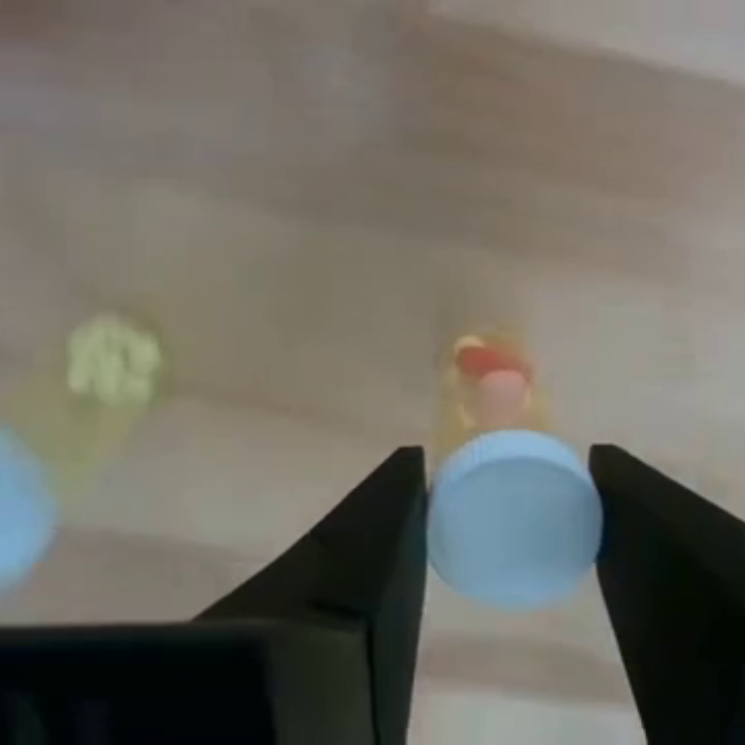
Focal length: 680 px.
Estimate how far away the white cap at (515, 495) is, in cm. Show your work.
True span ≈ 2.6 cm
Edge pixels: (515, 431), (515, 607)
Span in the image = 607 - 431 = 176 px
Distance from the camera = focal length × true span / span in the image = 680 × 2.6 / 176 = 10.0 cm
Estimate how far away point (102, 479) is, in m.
0.176
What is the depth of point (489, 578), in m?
0.098
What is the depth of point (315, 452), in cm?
17.4
